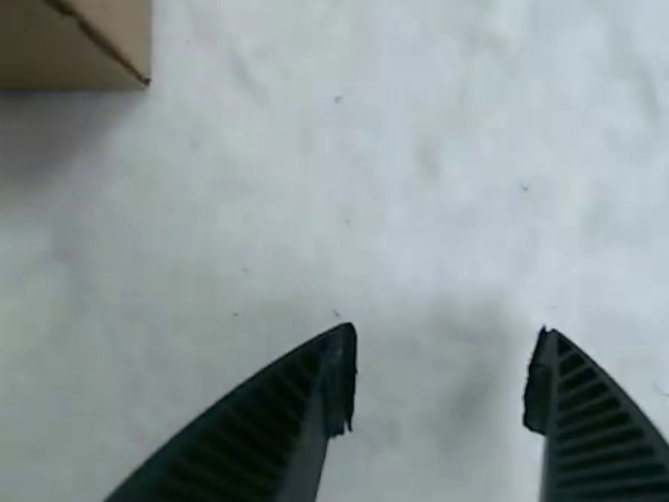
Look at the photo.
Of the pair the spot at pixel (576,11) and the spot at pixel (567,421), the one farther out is the spot at pixel (576,11).
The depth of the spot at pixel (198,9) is 171 mm.
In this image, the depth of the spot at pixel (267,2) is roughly 169 mm.
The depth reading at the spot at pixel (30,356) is 163 mm.
